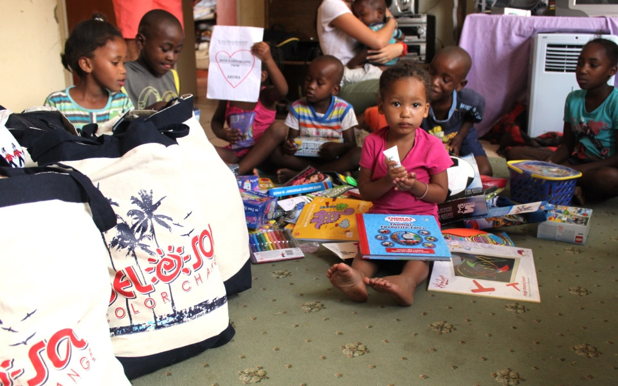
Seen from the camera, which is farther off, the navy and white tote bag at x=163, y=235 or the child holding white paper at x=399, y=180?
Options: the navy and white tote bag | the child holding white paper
the child holding white paper
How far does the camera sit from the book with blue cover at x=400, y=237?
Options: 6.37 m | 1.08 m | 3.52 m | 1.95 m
1.95 m
